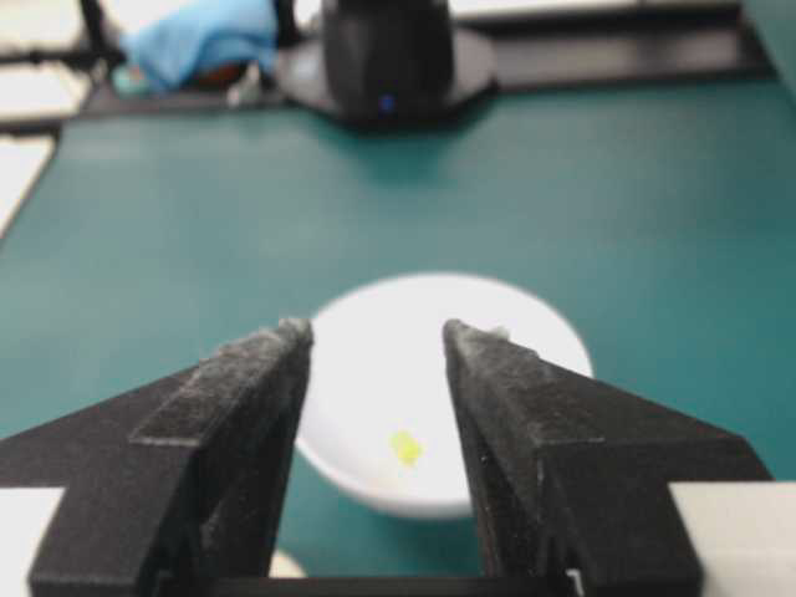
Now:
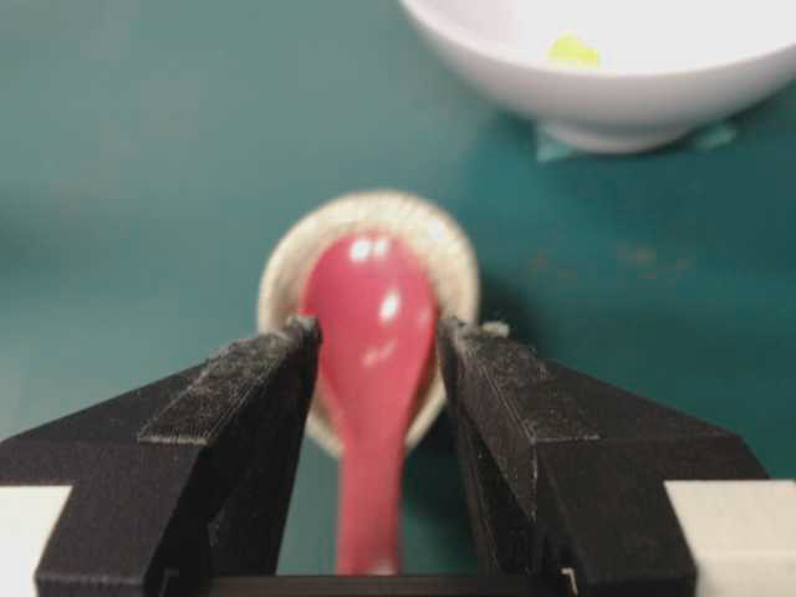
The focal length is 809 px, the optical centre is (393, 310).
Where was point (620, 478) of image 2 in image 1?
on the gripper
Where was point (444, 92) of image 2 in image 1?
hidden
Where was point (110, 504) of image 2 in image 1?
on the gripper
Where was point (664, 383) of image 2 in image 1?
out of view
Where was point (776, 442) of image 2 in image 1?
out of view
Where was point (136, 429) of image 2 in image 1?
on the gripper
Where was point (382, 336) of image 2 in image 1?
out of view
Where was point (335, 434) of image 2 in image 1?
out of view
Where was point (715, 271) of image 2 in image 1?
out of view
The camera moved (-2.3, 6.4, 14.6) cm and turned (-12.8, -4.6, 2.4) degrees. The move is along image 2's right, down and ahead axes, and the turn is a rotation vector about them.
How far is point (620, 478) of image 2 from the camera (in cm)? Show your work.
Match in image 1: it moves with the camera, so can't triangulate
Depth by eye ≈ 8.6 cm
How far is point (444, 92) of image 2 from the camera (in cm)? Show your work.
Match in image 1: hidden, so can't triangulate
Depth by eye ≈ 31.4 cm
